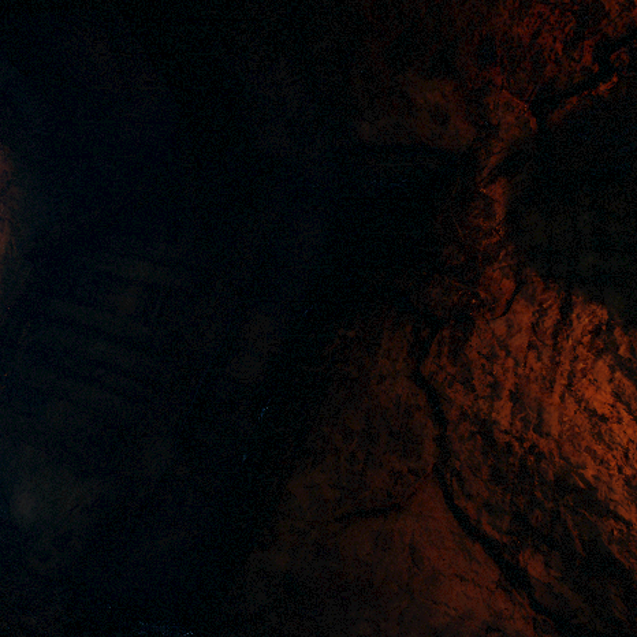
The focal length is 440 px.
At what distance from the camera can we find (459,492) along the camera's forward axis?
11.5 feet

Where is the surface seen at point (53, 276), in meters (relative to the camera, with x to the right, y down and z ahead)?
(-3.39, -0.51, 5.67)

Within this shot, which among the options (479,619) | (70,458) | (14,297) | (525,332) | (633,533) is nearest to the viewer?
(633,533)

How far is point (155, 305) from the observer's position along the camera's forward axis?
192 inches

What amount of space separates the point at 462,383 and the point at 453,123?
2.16 metres

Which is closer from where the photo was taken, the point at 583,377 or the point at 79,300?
the point at 583,377

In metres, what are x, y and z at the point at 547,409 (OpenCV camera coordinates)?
(1.84, 0.74, 3.45)

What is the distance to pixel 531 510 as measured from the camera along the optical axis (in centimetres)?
327

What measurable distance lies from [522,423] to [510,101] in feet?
8.06

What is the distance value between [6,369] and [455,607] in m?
5.75

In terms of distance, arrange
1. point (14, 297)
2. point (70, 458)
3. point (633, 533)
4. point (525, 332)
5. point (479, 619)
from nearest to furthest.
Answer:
point (633, 533) < point (479, 619) < point (525, 332) < point (70, 458) < point (14, 297)

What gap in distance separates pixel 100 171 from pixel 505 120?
185 inches

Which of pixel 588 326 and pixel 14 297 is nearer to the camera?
pixel 588 326

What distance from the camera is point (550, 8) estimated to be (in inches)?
110

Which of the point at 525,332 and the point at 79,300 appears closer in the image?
the point at 525,332

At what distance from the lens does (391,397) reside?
3904 millimetres

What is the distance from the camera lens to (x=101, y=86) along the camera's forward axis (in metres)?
4.86

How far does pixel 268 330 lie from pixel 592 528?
10.7 feet

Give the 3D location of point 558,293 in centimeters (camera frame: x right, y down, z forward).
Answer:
(209, -20, 382)

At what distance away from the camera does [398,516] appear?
3509mm

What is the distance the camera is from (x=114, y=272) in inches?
203

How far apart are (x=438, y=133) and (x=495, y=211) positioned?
33.1 inches

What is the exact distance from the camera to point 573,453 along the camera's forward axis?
3.27 m
